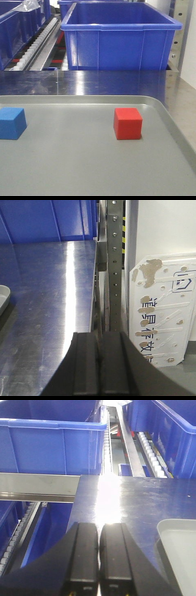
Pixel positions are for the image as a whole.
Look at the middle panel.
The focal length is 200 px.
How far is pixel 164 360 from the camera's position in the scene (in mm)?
1094

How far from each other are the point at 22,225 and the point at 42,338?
38.3cm

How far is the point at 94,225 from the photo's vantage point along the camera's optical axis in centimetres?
56.3

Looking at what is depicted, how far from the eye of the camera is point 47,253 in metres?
0.497

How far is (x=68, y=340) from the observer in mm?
270

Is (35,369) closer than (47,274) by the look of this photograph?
Yes

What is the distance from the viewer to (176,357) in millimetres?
1085

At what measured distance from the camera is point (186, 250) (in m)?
0.791

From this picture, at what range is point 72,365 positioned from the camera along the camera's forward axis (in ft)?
0.277

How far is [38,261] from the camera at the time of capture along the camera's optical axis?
46.3 centimetres

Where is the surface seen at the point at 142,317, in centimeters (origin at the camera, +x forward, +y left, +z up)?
(93.5, -20.6, -9.1)

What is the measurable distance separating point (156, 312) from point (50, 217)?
0.621 m

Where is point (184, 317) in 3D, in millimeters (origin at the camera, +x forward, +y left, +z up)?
(951, -401, -90)

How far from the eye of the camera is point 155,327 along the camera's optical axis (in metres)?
0.969

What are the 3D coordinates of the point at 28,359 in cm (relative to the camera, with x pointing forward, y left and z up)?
(24.8, 8.3, -7.4)

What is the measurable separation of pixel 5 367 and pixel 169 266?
28.35 inches

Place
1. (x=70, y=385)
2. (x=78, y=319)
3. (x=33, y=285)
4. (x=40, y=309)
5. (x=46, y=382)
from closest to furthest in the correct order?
(x=70, y=385) < (x=46, y=382) < (x=78, y=319) < (x=40, y=309) < (x=33, y=285)

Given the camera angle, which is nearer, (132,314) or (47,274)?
(47,274)

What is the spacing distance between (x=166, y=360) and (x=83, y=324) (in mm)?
940

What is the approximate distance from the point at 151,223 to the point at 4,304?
0.615 meters

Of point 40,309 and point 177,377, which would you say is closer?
point 40,309

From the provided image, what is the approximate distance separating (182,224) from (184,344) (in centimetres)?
60.9

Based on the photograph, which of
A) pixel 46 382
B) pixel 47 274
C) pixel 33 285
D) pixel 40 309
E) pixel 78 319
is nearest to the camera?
pixel 46 382
